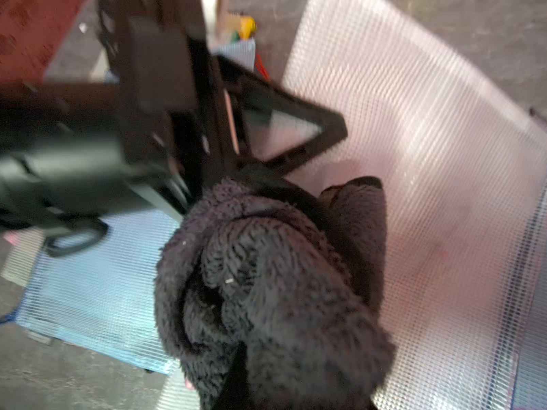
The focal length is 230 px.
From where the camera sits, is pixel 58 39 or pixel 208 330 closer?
pixel 208 330

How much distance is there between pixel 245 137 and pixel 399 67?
99 mm

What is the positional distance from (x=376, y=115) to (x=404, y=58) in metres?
0.033

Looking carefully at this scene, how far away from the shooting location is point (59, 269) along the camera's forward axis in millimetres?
276

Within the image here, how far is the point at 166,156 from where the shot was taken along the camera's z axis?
0.072 metres

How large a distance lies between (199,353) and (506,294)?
0.792 feet

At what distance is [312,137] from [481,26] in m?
0.283

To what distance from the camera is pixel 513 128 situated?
0.639ft

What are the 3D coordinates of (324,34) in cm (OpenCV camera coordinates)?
(3.0, -9.4, 13.4)

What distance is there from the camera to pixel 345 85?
0.135 m

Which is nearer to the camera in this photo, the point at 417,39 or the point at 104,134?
the point at 104,134

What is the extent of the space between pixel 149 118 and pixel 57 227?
0.062m

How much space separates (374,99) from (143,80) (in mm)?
122

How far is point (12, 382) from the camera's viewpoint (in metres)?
0.263

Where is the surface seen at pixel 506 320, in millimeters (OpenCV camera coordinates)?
(187, 87, 180)

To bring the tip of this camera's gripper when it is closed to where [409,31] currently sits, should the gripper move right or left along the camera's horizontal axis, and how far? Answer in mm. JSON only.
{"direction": "right", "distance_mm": 75}

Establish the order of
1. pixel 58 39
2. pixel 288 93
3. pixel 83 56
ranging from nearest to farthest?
pixel 288 93 → pixel 83 56 → pixel 58 39

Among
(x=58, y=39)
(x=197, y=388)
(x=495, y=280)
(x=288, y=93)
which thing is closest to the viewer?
(x=197, y=388)

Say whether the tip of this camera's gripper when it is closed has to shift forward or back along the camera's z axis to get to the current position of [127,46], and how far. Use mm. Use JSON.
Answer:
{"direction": "back", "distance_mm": 21}

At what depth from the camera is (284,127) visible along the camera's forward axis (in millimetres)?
132

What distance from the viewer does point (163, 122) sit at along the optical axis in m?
0.074

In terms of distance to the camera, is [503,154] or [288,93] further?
[503,154]

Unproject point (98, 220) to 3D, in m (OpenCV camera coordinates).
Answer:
(-0.076, 0.006, 0.103)

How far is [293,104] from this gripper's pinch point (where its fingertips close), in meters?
0.106

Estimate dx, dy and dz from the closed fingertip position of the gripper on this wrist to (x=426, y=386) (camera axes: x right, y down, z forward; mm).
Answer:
(120, 86, 86)

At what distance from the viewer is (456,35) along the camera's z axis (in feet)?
0.829

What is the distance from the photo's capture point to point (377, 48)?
5.12 inches
